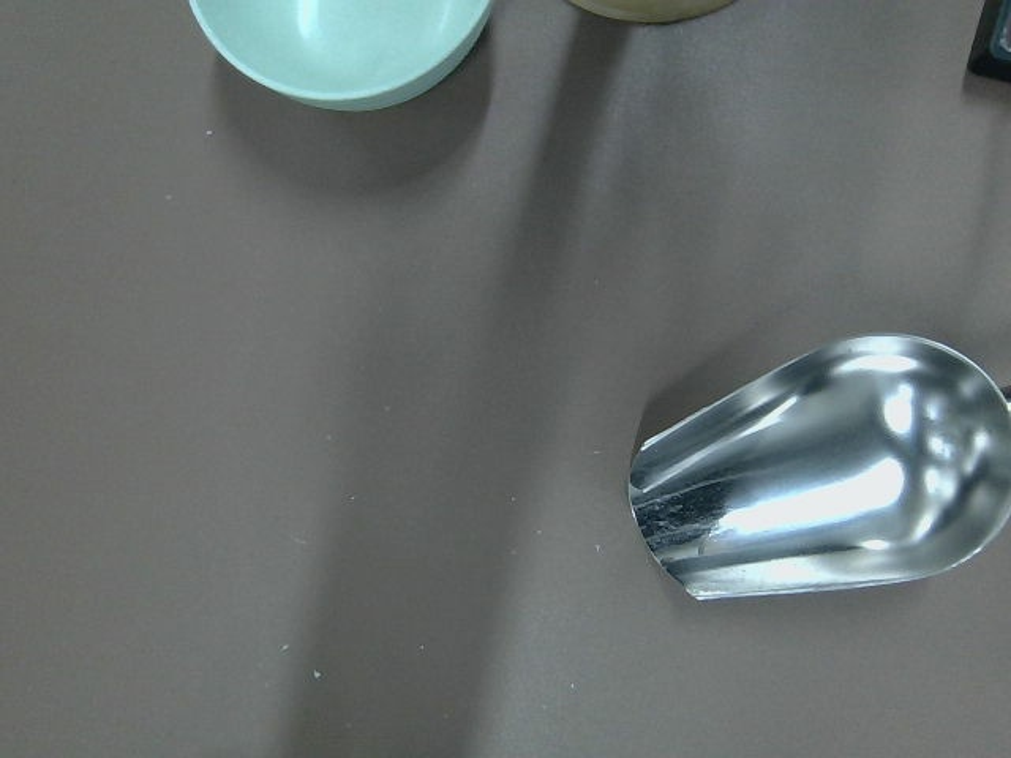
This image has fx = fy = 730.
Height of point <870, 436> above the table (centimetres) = 2.3
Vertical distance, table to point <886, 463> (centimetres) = 2.3
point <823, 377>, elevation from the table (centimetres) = 2.5
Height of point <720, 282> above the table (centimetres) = 0.0
